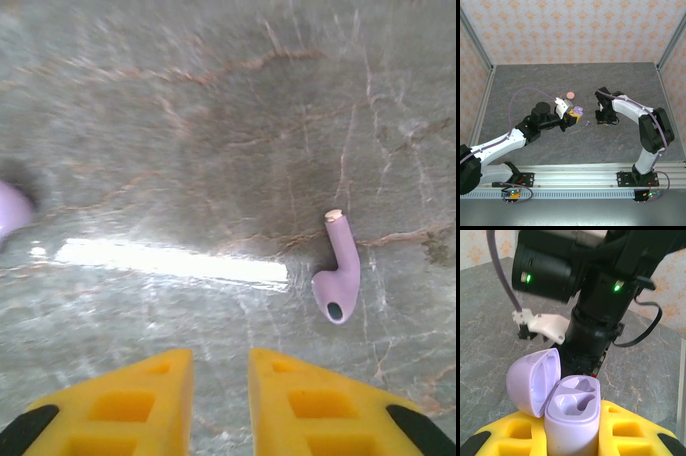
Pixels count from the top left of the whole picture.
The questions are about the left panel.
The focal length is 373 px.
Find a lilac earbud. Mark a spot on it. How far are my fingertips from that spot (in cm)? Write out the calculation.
Where the fingertips would meet: at (220, 364), depth ≈ 9.3 cm
Lilac earbud: at (335, 282), depth ≈ 11.1 cm
Forward = object depth - fingertip depth = 11.1 - 9.3 = 1.8 cm
Right of the fingertips ≈ 3.5 cm
Down from the fingertips ≈ -1.8 cm
Distance = √(forward² + right² + down²) = √(1.8² + 3.5² + (-1.8)²) = 4.3 cm
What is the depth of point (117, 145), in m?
0.109
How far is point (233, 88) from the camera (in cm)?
10.0
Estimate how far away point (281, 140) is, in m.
0.104
